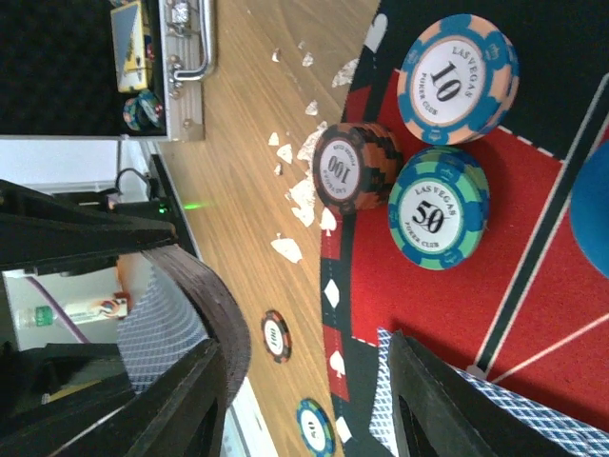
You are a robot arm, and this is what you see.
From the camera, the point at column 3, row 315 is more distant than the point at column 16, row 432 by 4 cm.
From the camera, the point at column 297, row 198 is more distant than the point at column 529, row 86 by 12 cm.
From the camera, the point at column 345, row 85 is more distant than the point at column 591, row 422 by 7 cm.
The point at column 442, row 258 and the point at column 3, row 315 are 18 cm apart.
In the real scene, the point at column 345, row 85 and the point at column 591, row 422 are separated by 17 cm, point to point.
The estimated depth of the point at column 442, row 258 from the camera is 13 cm.
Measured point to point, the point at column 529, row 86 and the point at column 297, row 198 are 14 cm apart.
